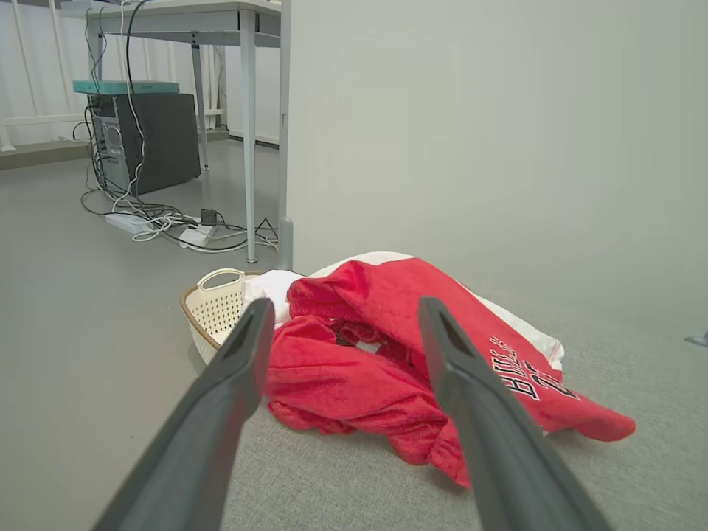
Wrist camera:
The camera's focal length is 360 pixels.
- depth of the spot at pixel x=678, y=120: 0.572 m
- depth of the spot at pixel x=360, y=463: 0.235 m
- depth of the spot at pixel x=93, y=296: 1.016 m
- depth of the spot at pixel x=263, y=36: 1.252 m
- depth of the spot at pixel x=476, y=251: 0.799 m
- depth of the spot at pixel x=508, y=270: 0.781 m
